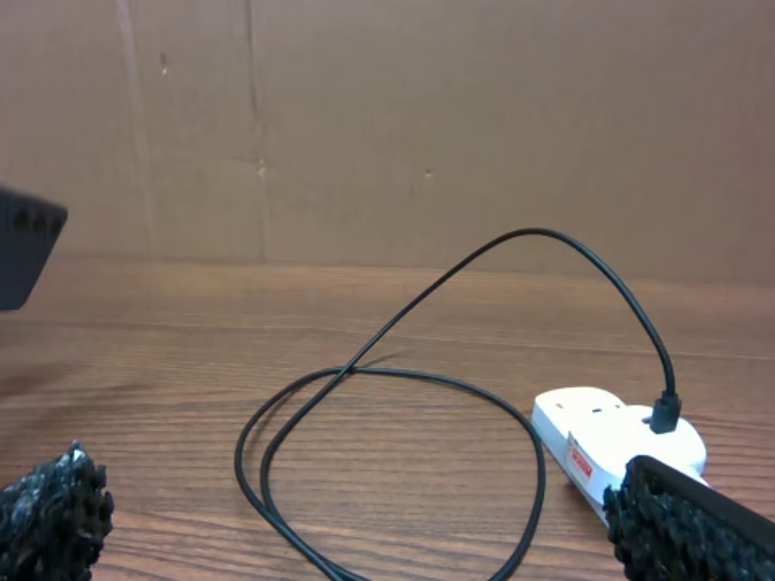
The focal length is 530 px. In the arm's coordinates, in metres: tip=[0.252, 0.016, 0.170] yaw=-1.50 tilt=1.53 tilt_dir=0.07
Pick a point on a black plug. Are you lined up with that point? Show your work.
Black plug: pixel (669, 404)
Going straight down, the gripper lands: below the image
Gap right in the image ≈ 0.161 m
Gap up in the image ≈ 0.154 m
Image right, in the arm's axes = (cos(yaw), sin(yaw)) = (cos(-1.50), sin(-1.50)) = (0.071, -0.997)
Image up, in the arm's axes = (-sin(yaw), cos(yaw)) = (0.997, 0.071)
Move = gap right × image right + gap up × image up = 0.161 × (0.071, -0.997) + 0.154 × (0.997, 0.071) = (0.165, -0.150) m
Goal = tip + move = (0.252, 0.016) + (0.165, -0.150) = (0.417, -0.134) m
Distance to move = √(0.165² + (-0.150)²) = 0.223 m
Lined up (within 0.02 m)? 0.223 ≥ 0.02, so no
